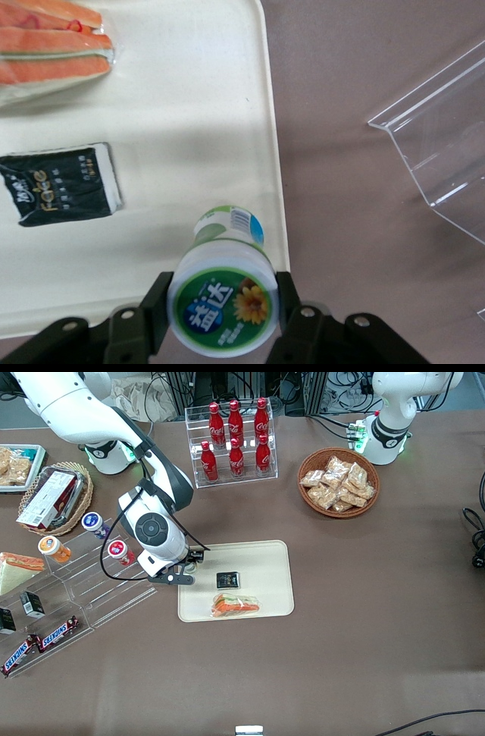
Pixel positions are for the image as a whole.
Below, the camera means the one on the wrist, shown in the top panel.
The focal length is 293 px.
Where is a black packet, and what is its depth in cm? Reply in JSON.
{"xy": [59, 184], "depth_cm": 20.7}
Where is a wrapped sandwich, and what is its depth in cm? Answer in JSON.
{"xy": [45, 53], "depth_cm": 16.6}
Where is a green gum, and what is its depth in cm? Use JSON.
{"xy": [222, 292], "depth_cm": 13.3}
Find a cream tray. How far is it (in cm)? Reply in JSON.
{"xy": [189, 92], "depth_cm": 22.1}
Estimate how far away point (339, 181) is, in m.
0.25
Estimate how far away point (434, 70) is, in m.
0.22
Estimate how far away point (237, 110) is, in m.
0.23
